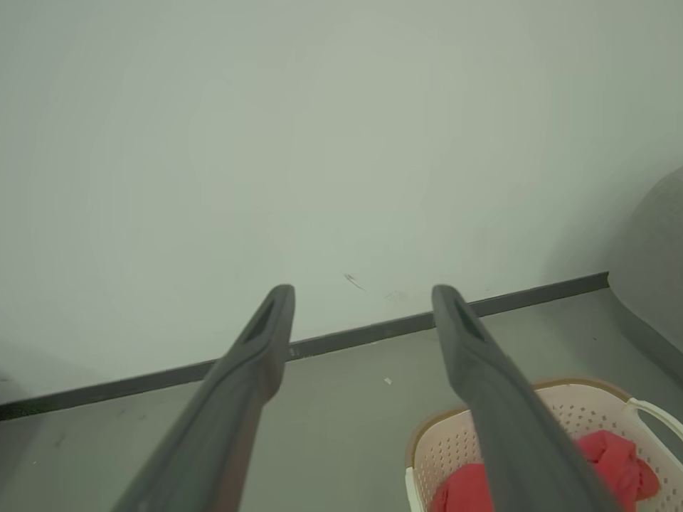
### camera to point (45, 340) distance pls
about 676 millimeters

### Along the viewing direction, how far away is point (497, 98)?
about 508 millimeters

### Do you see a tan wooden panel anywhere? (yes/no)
no

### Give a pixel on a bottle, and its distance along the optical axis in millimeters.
can't see any bottle

